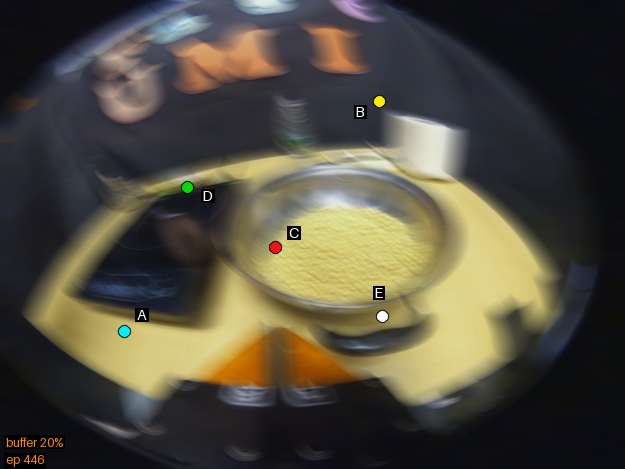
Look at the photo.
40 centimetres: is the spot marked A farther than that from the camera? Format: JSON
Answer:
{"answer": false}
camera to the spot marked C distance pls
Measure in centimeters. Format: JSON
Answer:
{"answer_cm": 24.9}
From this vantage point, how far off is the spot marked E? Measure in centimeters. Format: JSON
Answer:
{"answer_cm": 17.8}
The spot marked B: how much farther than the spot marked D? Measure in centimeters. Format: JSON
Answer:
{"answer_cm": 25.8}
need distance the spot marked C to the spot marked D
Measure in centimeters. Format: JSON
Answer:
{"answer_cm": 27.0}
